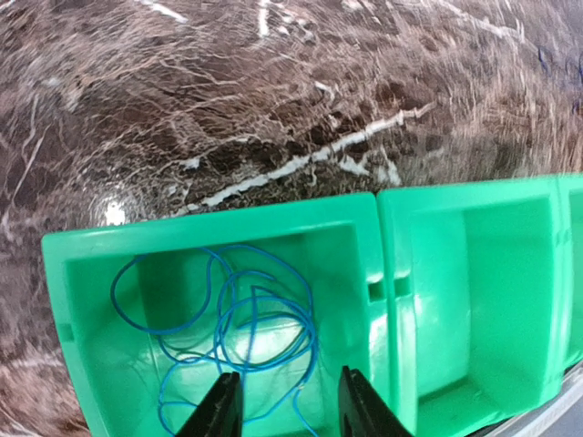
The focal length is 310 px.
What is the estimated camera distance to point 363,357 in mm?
108

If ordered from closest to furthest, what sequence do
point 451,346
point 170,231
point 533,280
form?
1. point 170,231
2. point 533,280
3. point 451,346

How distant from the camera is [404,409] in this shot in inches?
4.10

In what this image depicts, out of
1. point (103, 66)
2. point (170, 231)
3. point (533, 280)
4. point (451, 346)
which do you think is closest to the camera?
point (170, 231)

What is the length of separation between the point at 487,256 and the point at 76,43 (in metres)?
0.318

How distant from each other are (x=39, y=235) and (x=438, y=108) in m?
0.287

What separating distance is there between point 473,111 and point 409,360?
0.204 m

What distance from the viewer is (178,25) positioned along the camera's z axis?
173 millimetres

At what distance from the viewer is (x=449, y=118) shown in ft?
0.670

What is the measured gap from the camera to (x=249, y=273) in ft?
0.565

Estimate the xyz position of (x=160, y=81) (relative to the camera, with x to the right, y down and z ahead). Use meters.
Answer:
(-0.076, -0.086, 0.170)

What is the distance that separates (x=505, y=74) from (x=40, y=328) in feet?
1.395

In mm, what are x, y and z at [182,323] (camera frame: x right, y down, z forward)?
(-57, 59, 164)

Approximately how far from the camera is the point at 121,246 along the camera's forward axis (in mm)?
91

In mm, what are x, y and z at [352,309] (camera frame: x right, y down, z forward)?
(26, 34, 114)

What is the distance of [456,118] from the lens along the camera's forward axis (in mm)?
205

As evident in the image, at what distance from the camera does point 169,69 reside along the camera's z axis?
17.2cm

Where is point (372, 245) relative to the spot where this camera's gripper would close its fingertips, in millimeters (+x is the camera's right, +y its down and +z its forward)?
(28, -45, 12)

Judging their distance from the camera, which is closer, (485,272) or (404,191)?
(404,191)

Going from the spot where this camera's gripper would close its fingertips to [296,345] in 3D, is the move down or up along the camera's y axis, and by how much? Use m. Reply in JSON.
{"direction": "down", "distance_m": 0.021}

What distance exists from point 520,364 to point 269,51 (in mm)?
261

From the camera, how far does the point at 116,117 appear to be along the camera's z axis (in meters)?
0.165

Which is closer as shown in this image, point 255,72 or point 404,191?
point 404,191

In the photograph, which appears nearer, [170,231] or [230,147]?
[170,231]

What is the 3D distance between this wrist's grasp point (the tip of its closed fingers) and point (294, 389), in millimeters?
97

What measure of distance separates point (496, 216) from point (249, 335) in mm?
169

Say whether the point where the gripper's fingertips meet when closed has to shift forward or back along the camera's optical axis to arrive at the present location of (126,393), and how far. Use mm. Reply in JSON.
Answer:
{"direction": "forward", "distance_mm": 21}
